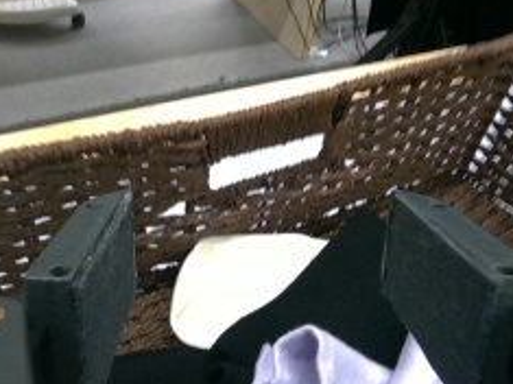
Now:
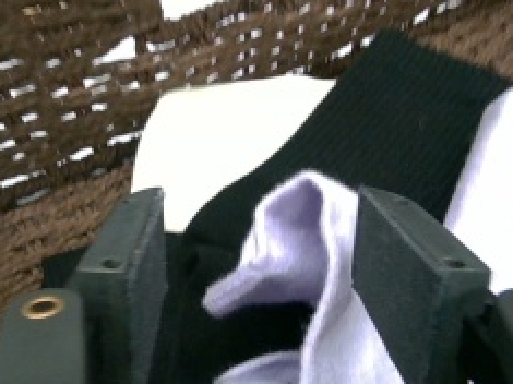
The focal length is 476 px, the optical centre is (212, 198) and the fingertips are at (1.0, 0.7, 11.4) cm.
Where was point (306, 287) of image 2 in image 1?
out of view
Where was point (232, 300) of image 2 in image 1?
out of view
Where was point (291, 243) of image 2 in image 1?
[294, 370]
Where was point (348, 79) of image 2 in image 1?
[335, 243]
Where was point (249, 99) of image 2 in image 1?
[262, 248]
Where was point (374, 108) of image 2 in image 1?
[354, 267]
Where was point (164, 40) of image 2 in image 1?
[206, 203]
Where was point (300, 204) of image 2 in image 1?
[302, 344]
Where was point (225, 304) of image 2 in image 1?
out of view
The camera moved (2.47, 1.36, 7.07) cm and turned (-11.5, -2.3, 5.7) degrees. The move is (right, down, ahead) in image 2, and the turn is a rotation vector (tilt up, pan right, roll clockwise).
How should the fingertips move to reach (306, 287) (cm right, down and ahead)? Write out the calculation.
In image 1: out of view, so can't triangulate
Depth ≈ 12.7 cm
Right of the camera = (x - centre x) × depth / focal length = (306 - 212) × 12.7 / 476 = 2.5 cm
Down from the camera = (y - centre y) × depth / focal length = (287 - 198) × 12.7 / 476 = 2.4 cm
From the fingertips = (right, down, depth) - fingertips = (2.5, 2.4, 12.7) - (1.0, 0.7, 11.4) = (1.5, 1.7, 1.3) cm
Between the fingers? no
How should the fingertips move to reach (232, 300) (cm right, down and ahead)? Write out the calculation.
In image 1: out of view, so can't triangulate
Depth ≈ 12.1 cm
Right of the camera = (x - centre x) × depth / focal length = (232 - 212) × 12.1 / 476 = 0.5 cm
Down from the camera = (y - centre y) × depth / focal length = (300 - 198) × 12.1 / 476 = 2.6 cm
From the fingertips = (right, down, depth) - fingertips = (0.5, 2.6, 12.1) - (1.0, 0.7, 11.4) = (-0.5, 1.9, 0.7) cm
Between the fingers? no
